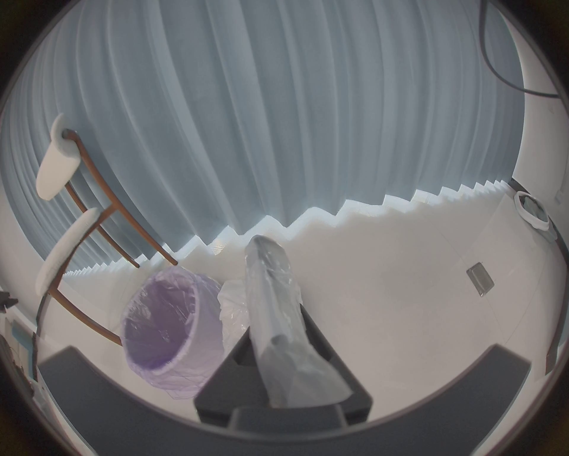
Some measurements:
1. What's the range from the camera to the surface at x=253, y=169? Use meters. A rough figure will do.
0.53 m.
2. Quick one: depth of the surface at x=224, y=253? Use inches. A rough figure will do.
25 in.
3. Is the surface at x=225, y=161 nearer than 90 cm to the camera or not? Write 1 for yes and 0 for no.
1
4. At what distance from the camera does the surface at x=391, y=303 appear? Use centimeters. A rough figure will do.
35 cm.
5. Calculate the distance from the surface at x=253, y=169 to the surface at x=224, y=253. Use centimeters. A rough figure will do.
36 cm.
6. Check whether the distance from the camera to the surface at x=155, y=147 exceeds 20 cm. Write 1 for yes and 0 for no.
1
